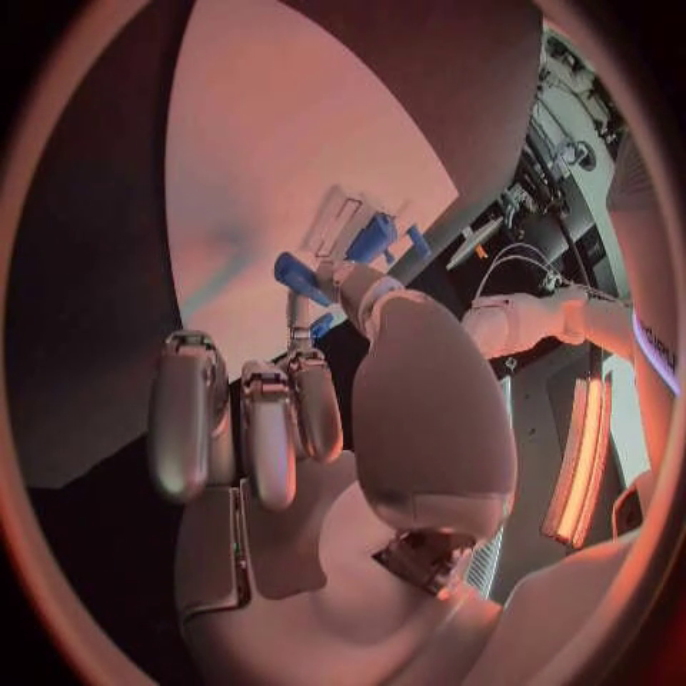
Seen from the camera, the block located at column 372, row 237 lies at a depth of 158 millimeters.
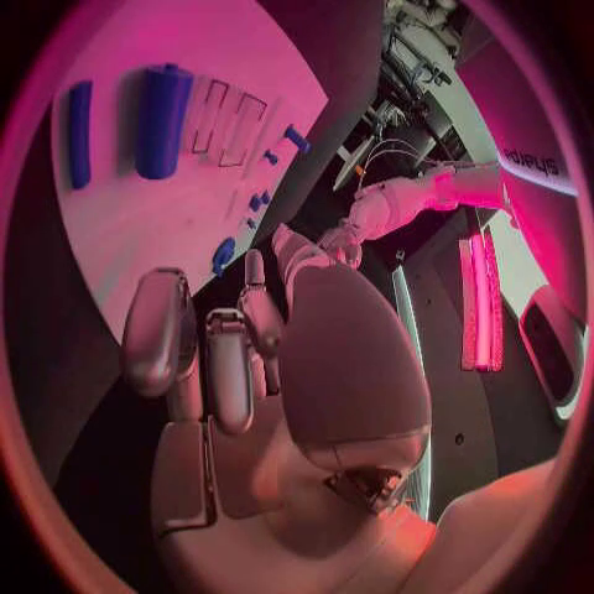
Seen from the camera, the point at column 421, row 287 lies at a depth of 2133 millimeters.
